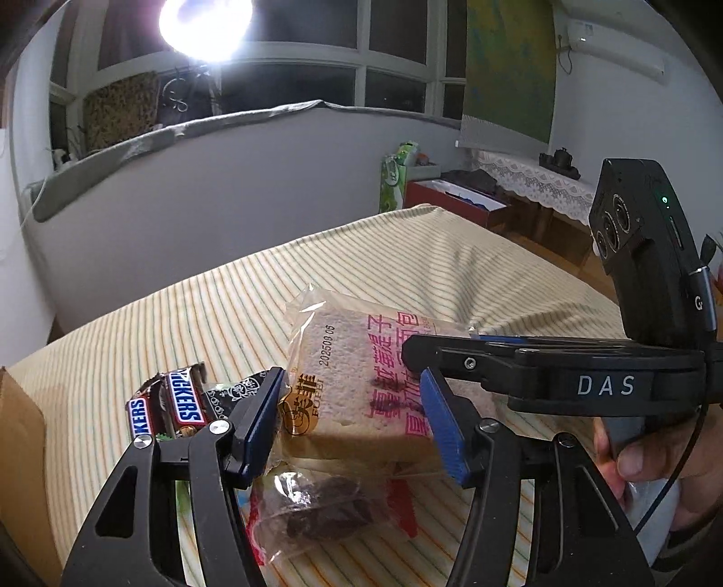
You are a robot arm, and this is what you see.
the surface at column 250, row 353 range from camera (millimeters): 197
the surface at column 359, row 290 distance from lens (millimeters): 261
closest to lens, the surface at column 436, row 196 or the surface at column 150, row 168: surface at column 150, row 168
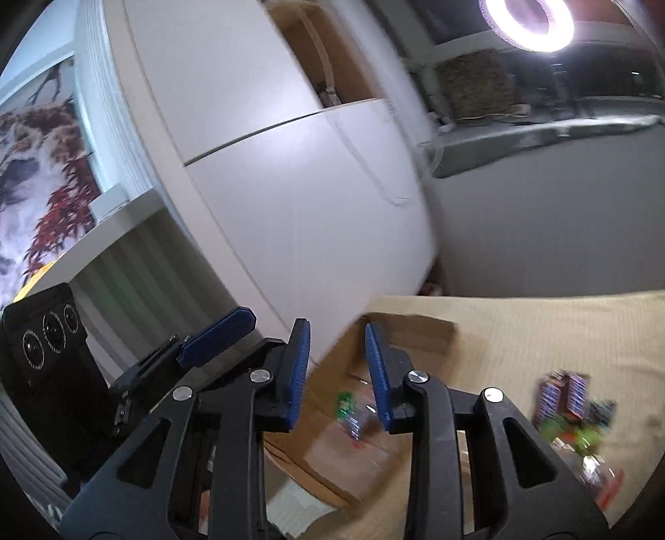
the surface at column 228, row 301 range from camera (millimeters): 333
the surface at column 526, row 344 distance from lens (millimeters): 254
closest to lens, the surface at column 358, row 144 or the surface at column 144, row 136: surface at column 144, row 136
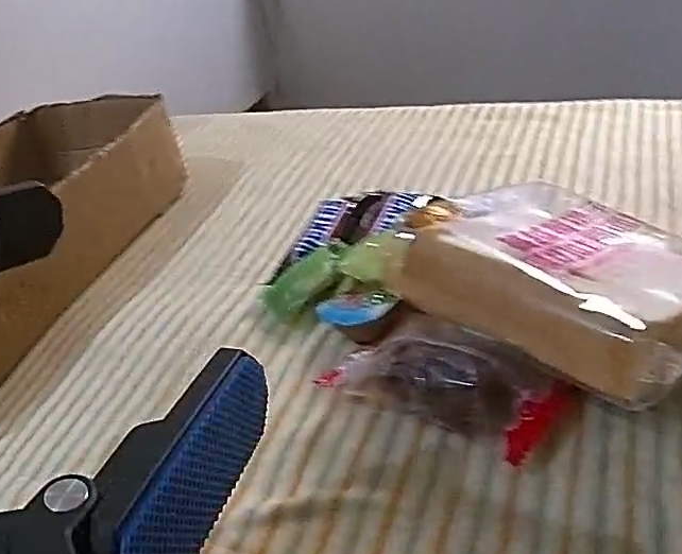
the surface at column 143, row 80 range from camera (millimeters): 694
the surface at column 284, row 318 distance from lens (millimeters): 294
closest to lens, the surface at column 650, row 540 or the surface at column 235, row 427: surface at column 235, row 427
